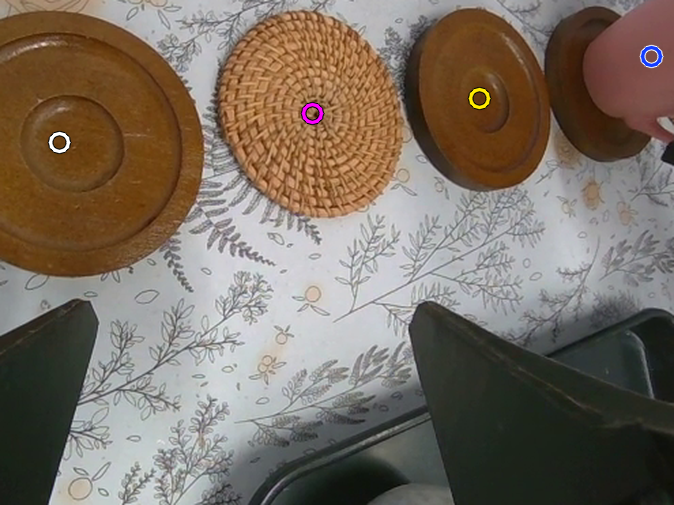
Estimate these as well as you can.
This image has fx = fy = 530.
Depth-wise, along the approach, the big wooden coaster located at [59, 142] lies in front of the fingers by 9 cm.
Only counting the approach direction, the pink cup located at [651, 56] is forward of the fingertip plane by 21 cm.
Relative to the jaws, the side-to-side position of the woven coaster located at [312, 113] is 3 cm right.
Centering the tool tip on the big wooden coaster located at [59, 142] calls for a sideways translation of 8 cm left.
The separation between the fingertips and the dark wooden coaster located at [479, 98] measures 24 cm.
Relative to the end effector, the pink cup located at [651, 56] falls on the right.
